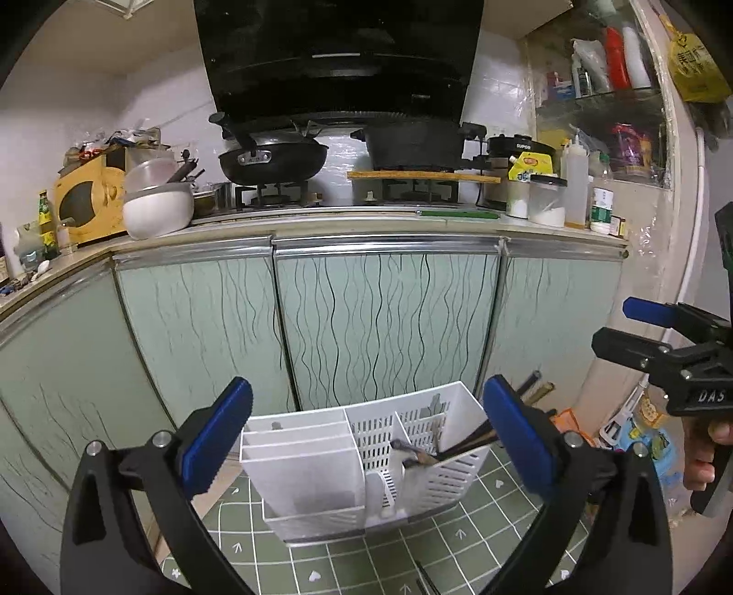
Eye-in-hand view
Kindly provide the distance between the spot at pixel x=275, y=499 and the spot at pixel x=481, y=376. (Unit: inches) Tell me briefly.
=> Best guess: 21.7 in.
depth of the cabinet doors at x=380, y=321
(Unit: inches) Answer in a sentence.
=> The camera is 22.4 in from the cabinet doors at x=380, y=321.
How far from the spot at pixel x=606, y=273 is the spot at pixel x=272, y=229 in inches? Tell me briefly.
=> Around 32.0 in.
